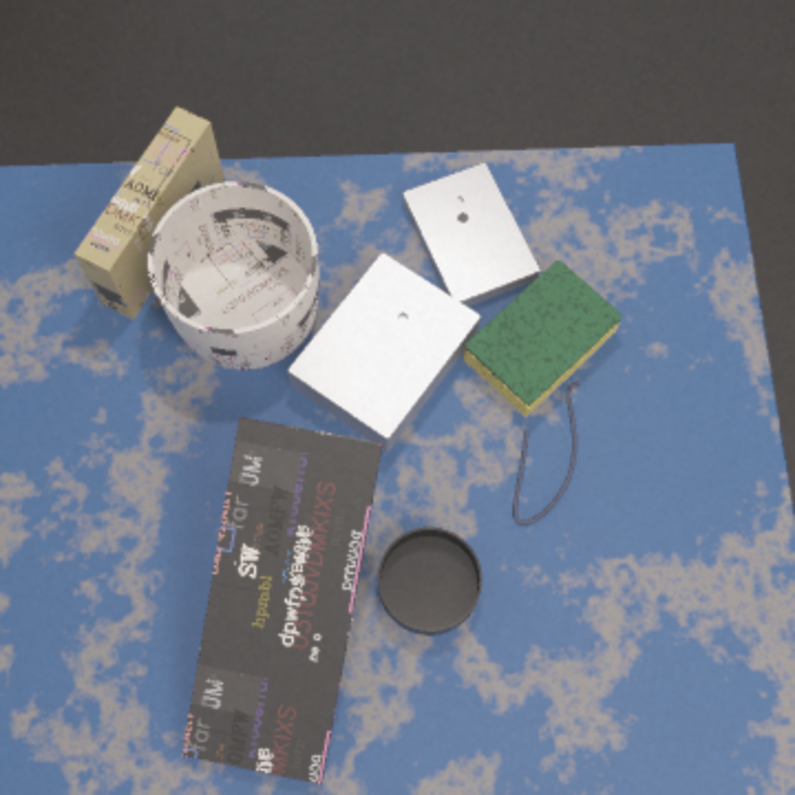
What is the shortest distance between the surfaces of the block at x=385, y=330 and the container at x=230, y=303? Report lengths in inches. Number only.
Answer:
0.5
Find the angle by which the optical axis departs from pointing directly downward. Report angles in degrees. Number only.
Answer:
20
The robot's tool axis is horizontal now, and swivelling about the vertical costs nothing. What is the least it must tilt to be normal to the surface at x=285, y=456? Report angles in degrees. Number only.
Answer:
66
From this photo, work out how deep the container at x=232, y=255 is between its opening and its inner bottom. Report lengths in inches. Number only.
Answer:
3.4
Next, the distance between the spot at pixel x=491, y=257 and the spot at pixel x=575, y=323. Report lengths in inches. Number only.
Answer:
3.8
